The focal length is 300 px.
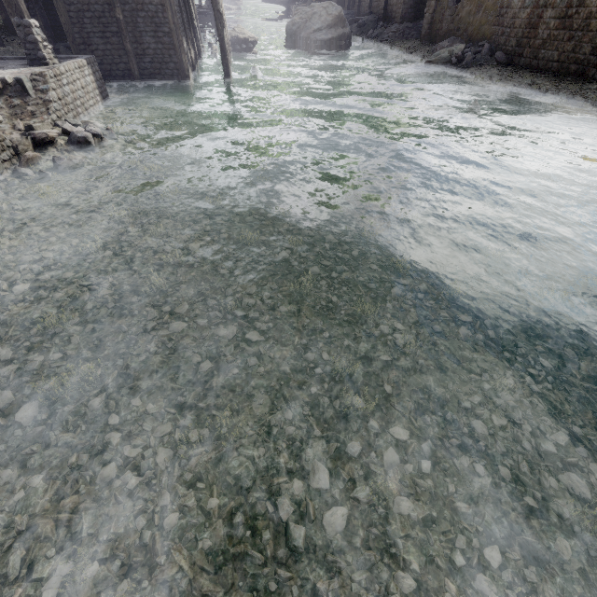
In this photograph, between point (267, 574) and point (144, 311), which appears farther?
point (144, 311)

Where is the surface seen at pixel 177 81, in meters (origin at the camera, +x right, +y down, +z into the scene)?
(-6.71, -12.05, 16.58)

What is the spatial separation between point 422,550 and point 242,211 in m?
6.93

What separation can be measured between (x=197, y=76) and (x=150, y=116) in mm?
8696

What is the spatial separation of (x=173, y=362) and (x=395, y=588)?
3460mm

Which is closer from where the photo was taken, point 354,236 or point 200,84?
point 354,236

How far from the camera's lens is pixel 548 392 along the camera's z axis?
4.09m

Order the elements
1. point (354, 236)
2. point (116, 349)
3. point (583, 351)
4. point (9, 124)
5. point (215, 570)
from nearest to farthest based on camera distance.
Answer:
point (215, 570), point (116, 349), point (583, 351), point (354, 236), point (9, 124)

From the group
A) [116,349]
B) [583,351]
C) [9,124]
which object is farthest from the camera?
[9,124]

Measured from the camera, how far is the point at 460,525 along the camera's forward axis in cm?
299

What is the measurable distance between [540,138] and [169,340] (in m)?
15.1

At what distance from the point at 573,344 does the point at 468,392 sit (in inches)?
85.8

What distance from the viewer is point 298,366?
14.0ft

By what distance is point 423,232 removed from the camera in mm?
7008

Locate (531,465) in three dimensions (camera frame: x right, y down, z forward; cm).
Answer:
(268, 192, 344)

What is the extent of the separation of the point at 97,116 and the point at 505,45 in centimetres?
2364

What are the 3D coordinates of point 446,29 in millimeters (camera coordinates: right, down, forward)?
(11593, -21102, 23406)

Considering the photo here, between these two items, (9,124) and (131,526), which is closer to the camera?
(131,526)

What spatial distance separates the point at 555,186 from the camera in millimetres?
8883

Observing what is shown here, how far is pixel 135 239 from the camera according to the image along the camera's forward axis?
20.5ft

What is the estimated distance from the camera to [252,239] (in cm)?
639

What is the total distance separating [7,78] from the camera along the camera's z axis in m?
8.77

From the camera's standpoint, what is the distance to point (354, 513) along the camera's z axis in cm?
304
